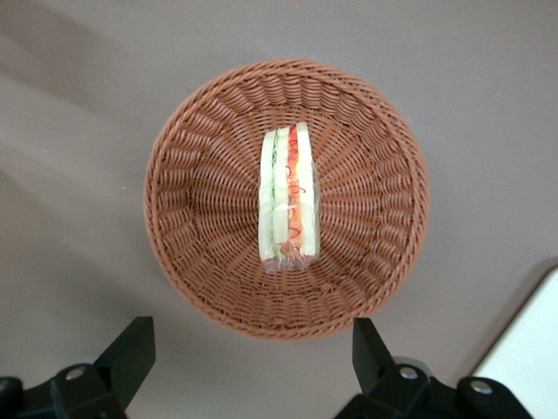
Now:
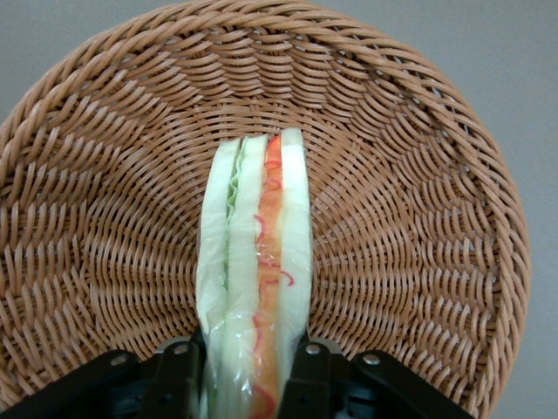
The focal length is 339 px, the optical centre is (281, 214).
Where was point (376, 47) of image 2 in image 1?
[342, 79]
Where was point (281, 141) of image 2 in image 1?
[296, 129]
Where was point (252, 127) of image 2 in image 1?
[281, 121]
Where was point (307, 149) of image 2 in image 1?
[311, 131]
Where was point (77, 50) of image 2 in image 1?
[196, 91]
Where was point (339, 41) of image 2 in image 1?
[323, 78]
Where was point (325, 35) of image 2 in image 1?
[316, 76]
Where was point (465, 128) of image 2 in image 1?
[390, 116]
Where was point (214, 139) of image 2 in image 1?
[261, 129]
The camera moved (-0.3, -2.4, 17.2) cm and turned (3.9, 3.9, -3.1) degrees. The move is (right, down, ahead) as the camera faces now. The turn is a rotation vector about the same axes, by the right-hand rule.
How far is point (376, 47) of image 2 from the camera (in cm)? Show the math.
In image 1: (342, 79)
Lens distortion: small
With the camera's turn undone = (342, 79) rotated by (-3.9, -3.9, 3.1) degrees = (324, 109)
Disparity in y = 109 - 47 = 62 px
Pixels from centre = 109 - 214 = -105 px
Depth = (focal length * move down - pixels from centre * move ahead) / disparity = (339 * (-2.4) - (-105) * 17.2) / 62 = (-813.6 - (-1806)) / 62 = 992.4 / 62 = 16.0 cm
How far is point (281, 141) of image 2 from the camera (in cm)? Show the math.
In image 1: (296, 129)
Lens distortion: small
With the camera's turn undone = (296, 129) rotated by (-3.9, -3.9, 3.1) degrees = (277, 154)
Disparity in y = 154 - 141 = 13 px
Pixels from centre = 154 - 214 = -60 px
Depth = (focal length * move down - pixels from centre * move ahead) / disparity = (339 * (-2.4) - (-60) * 17.2) / 13 = (-813.6 - (-1032)) / 13 = 218.4 / 13 = 16.8 cm
